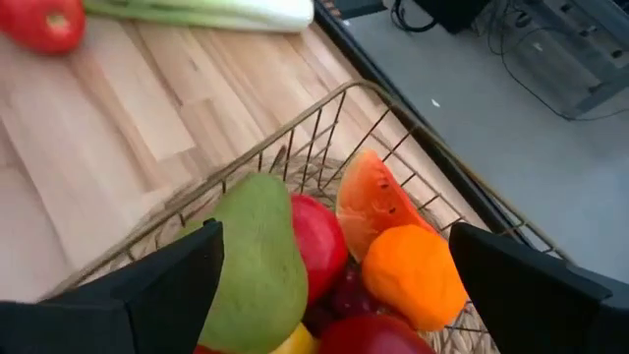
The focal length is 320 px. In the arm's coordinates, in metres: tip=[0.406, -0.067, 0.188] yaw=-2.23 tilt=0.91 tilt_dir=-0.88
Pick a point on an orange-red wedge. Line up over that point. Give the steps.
Orange-red wedge: at (373, 201)
Where the gripper would land: (298, 276)
Offset right in the image ≈ 0.072 m
Offset up in the image ≈ 0.075 m
Image right, in the arm's axes = (cos(yaw), sin(yaw)) = (cos(-2.23), sin(-2.23)) = (-0.612, -0.790)
Image up, in the arm's axes = (-sin(yaw), cos(yaw)) = (0.790, -0.612)
Move = offset right × image right + offset up × image up = 0.072 × (-0.612, -0.790) + 0.075 × (0.790, -0.612) = (0.015, -0.103) m
New position = tip + move = (0.406, -0.067) + (0.015, -0.103) = (0.421, -0.170) m
Length of the move = √(0.015² + (-0.103)²) = 0.104 m
Lined up to begin with (within 0.02 m)? 0.104 ≥ 0.02, so no
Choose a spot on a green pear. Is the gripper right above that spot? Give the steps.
Green pear: at (260, 257)
Where the gripper would land: (298, 276)
Offset right in the image ≈ -0.021 m
Offset up in the image ≈ 0.005 m
Image right, in the arm's axes = (cos(yaw), sin(yaw)) = (cos(-2.23), sin(-2.23)) = (-0.612, -0.790)
Image up, in the arm's axes = (-sin(yaw), cos(yaw)) = (0.790, -0.612)
Move = offset right × image right + offset up × image up = -0.021 × (-0.612, -0.790) + 0.005 × (0.790, -0.612) = (0.017, 0.014) m
New position = tip + move = (0.406, -0.067) + (0.017, 0.014) = (0.423, -0.053) m
Length of the move = √(0.017² + 0.014²) = 0.022 m
Lined up (within 0.02 m)? 0.022 ≥ 0.02, so no
